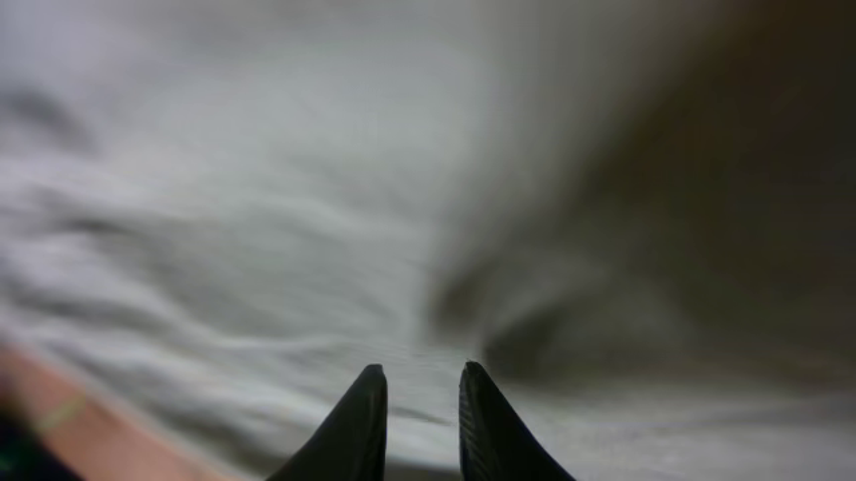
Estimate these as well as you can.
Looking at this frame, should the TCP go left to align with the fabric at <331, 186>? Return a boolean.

true

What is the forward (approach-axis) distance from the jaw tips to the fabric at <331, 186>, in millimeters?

51

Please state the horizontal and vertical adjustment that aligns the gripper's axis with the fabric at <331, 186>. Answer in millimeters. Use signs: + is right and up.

-28, 32

